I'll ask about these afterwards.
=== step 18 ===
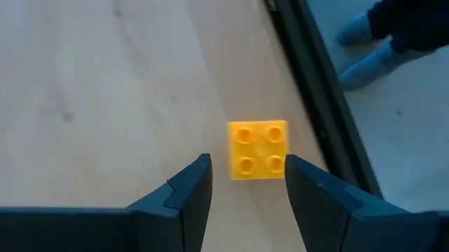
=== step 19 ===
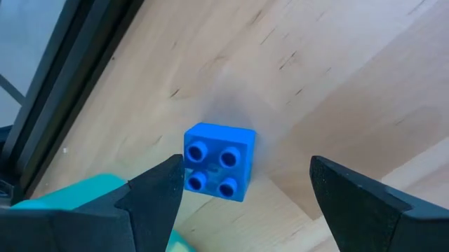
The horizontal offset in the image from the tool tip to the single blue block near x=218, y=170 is 1.4 cm left.
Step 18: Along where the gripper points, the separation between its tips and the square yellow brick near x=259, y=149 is 2.2 cm.
